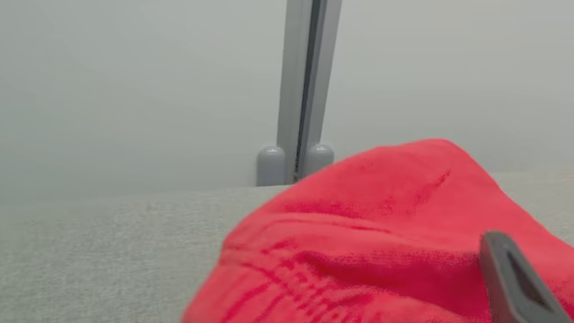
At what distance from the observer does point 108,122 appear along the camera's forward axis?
60.9cm

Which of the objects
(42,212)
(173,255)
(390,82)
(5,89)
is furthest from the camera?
(390,82)

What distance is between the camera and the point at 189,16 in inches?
22.21

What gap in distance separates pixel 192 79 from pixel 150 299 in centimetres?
37.0

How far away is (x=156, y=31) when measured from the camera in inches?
22.28

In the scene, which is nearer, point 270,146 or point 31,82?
point 31,82

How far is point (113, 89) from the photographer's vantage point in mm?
589

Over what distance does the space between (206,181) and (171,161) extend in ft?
0.171

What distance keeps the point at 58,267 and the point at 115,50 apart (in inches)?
12.95

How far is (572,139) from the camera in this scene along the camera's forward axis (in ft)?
2.507

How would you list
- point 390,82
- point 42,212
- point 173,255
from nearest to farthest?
point 173,255 → point 42,212 → point 390,82

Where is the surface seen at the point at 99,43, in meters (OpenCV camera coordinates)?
(-0.189, -0.120, 0.563)

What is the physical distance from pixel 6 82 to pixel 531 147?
727mm

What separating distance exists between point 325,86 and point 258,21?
0.118 meters

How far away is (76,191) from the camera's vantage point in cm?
64.3

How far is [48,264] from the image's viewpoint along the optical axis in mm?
300

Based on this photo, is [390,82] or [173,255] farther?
[390,82]

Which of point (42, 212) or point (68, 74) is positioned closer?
point (42, 212)

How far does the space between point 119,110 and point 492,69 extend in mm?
496

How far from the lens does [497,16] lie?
625 millimetres

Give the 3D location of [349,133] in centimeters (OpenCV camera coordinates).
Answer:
(8.9, -4.0, 68.3)

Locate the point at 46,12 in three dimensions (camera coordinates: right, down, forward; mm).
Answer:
(-229, -144, 540)

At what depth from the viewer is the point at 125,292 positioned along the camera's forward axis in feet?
0.912
